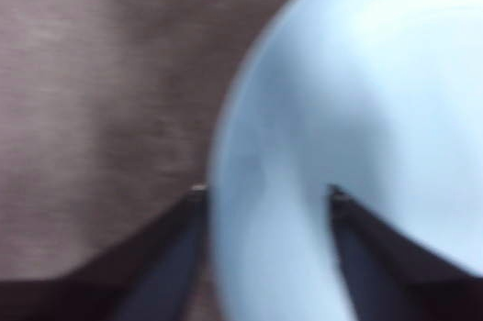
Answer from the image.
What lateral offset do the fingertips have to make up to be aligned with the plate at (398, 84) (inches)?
right 2.2

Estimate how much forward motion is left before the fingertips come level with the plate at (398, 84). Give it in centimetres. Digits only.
6.6

